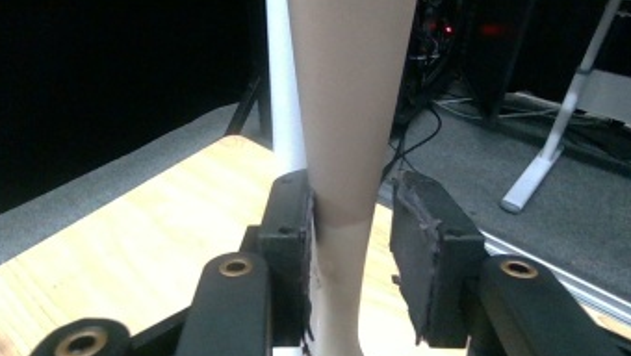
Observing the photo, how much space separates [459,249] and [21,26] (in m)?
1.404

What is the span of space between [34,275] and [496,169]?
60.21 inches

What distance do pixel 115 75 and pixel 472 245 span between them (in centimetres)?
151.7

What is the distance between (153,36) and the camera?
140.5cm

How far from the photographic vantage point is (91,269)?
0.456m

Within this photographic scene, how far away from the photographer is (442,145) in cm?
171.4

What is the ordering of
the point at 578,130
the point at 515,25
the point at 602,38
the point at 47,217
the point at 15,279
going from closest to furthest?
the point at 15,279, the point at 602,38, the point at 47,217, the point at 515,25, the point at 578,130

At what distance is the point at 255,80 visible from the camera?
163.2 centimetres

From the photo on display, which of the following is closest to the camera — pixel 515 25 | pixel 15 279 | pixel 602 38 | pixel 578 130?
pixel 15 279

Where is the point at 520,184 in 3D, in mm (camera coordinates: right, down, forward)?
(735, 23, 1443)

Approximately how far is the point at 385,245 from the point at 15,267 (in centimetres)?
43.0

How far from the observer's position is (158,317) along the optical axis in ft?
1.335

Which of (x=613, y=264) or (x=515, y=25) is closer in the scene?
(x=613, y=264)

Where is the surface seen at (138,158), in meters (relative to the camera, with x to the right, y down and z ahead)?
(-0.738, -0.081, 1.677)

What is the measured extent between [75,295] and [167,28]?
1.227 meters

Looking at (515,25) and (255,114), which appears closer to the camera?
(515,25)

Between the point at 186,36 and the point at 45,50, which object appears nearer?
the point at 45,50

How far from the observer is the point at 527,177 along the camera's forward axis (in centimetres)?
147.3

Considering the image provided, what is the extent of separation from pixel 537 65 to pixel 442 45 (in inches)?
17.19

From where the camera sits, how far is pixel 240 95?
1819 mm

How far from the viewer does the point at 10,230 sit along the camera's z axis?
1367 millimetres

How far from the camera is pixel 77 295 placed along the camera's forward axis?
16.90 inches

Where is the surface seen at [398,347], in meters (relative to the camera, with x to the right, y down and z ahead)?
(0.079, 0.161, 0.379)
